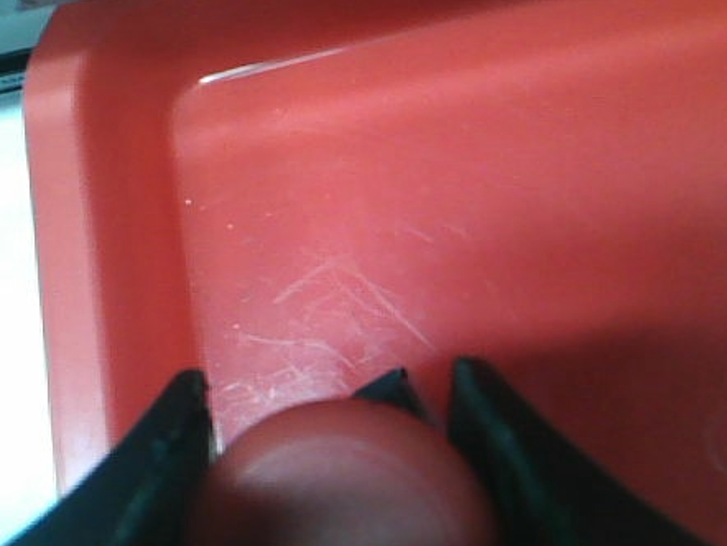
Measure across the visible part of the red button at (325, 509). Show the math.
Actual span ~ 3.3 cm
Endpoints: (193, 509), (490, 509)
Span in pixels = 490 - 193 = 297 px
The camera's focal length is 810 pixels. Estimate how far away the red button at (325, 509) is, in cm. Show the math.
Distance from the camera = focal length * actual span / span in pixels = 810 * 3.3 / 297 = 9.0 cm
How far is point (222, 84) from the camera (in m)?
0.201
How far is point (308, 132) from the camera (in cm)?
19.8
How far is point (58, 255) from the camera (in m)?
0.171
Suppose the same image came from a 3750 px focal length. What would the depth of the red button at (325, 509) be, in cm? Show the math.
Distance from the camera = focal length * actual span / span in pixels = 3750 * 3.3 / 297 = 41.7 cm
